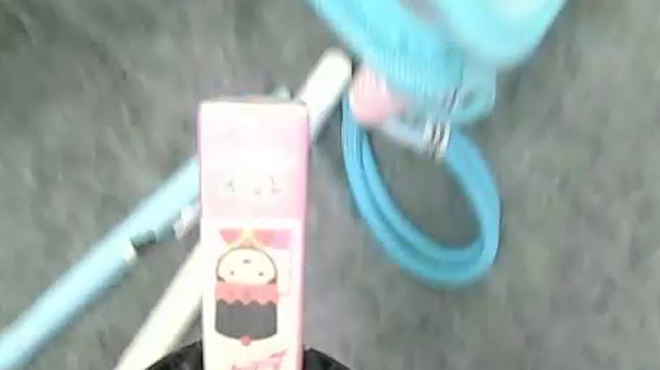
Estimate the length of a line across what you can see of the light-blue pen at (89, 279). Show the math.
Real span ≈ 1.3 cm
Edge pixels: (76, 264), (102, 293)
Apparent span = sqrt((102 - 76)^2 + (293 - 264)^2) = 39 px
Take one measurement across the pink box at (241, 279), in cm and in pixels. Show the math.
Real span ≈ 1.7 cm
Edge pixels: (206, 279), (303, 279)
Apparent span = 303 - 206 = 97 px
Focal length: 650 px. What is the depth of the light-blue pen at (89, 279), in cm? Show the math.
Depth = focal length * real span / apparent span = 650 * 1.3 / 39 = 21.7 cm
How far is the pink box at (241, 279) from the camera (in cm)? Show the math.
Depth = focal length * real span / apparent span = 650 * 1.7 / 97 = 11.4 cm
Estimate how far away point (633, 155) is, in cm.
24.9
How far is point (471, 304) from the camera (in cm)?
25.0
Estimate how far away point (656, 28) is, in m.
0.242
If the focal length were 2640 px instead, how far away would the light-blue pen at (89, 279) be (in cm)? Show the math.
Depth = focal length * real span / apparent span = 2640 * 1.3 / 39 = 88.0 cm
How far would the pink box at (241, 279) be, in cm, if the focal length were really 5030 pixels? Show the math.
Depth = focal length * real span / apparent span = 5030 * 1.7 / 97 = 88.2 cm
